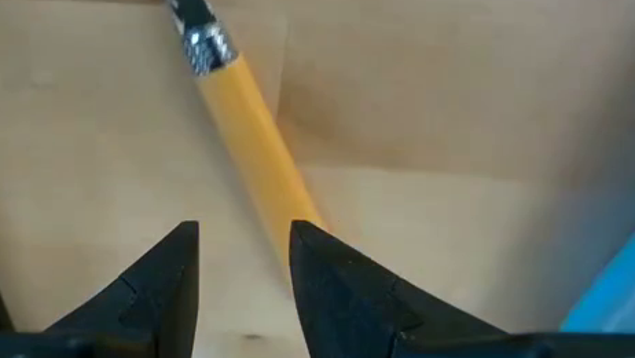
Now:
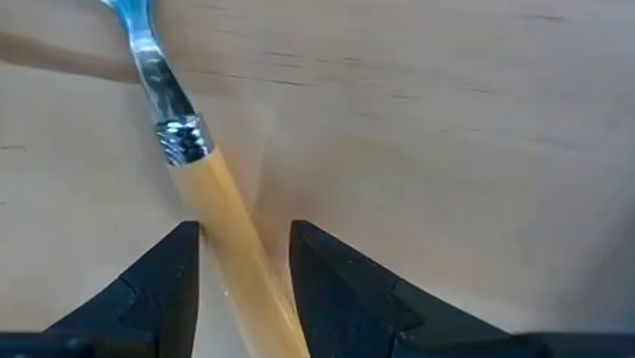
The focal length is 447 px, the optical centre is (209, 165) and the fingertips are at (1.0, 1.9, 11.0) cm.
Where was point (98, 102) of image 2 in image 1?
[121, 27]
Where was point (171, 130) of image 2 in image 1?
[195, 40]
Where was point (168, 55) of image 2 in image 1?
out of view
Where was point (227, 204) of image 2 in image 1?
[250, 113]
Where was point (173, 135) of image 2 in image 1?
[197, 45]
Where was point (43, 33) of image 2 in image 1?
out of view
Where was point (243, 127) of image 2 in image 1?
[263, 35]
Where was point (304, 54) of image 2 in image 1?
out of view
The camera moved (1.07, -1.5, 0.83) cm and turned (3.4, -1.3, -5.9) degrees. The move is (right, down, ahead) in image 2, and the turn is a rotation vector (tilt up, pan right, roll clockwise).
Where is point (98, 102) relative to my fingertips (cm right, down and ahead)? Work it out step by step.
Same point in image 1: (121, 27)
Lens distortion: small
Without the rotation = (121, 27) rotated by (-3.4, 1.3, 5.9) degrees = (146, 48)
Shift in y = 48 - 102 = -54 px
Pixels from centre = 48 - 165 = -117 px
Depth = (focal length × move down - pixels from centre × move ahead) / shift = (447 × (-1.5) - (-117) × 0.83) / (-54) = (-670.5 - (-97.11)) / (-54) = -573.39 / (-54) = 10.6 cm
Right of the camera = (x - centre x) × depth / focal length = (98 - 209) × 10.6 / 447 = -2.6 cm
Down from the camera = (y - centre y) × depth / focal length = (102 - 165) × 10.6 / 447 = -1.5 cm
Offset = (right, down, depth) - fingertips = (-2.6, -1.5, 10.6) - (1.0, 1.9, 11.0) = (-3.6, -3.4, -0.4) cm
Would closing now pinch that exact spot? no
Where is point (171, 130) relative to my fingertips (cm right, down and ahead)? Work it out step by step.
Same point in image 1: (195, 40)
Lens distortion: small
Without the rotation = (195, 40) rotated by (-3.4, 1.3, 5.9) degrees = (217, 68)
Shift in y = 68 - 130 = -62 px
Pixels from centre = 68 - 165 = -97 px
Depth = (focal length × move down - pixels from centre × move ahead) / shift = (447 × (-1.5) - (-97) × 0.83) / (-62) = (-670.5 - (-80.51)) / (-62) = -589.99 / (-62) = 9.5 cm
Right of the camera = (x - centre x) × depth / focal length = (171 - 209) × 9.5 / 447 = -0.8 cm
Down from the camera = (y - centre y) × depth / focal length = (130 - 165) × 9.5 / 447 = -0.7 cm
Offset = (right, down, depth) - fingertips = (-0.8, -0.7, 9.5) - (1.0, 1.9, 11.0) = (-1.8, -2.6, -1.5) cm
Would closing now pinch that exact spot? no
